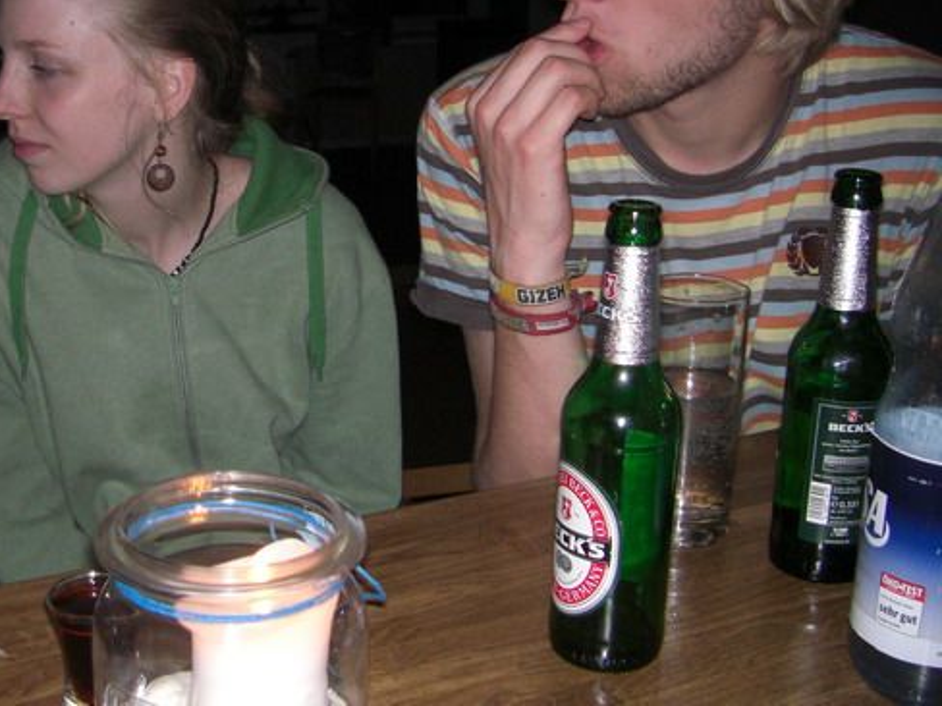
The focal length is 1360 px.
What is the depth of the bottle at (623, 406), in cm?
69.2
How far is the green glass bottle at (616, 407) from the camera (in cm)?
69.2
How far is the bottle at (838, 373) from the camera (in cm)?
79.3
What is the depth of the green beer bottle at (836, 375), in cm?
79.3
